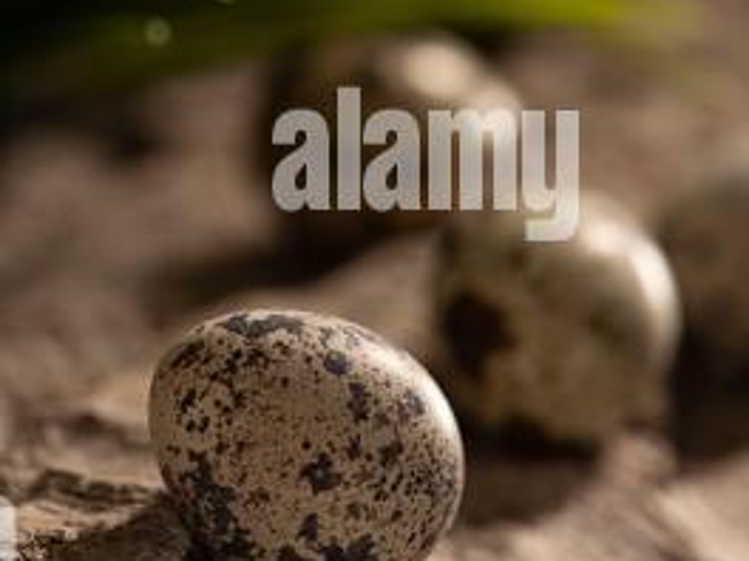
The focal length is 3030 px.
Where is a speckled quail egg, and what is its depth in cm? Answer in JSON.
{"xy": [304, 451], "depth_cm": 27.6}
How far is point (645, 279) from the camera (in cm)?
33.2
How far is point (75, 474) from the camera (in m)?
0.302
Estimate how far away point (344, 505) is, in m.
0.276
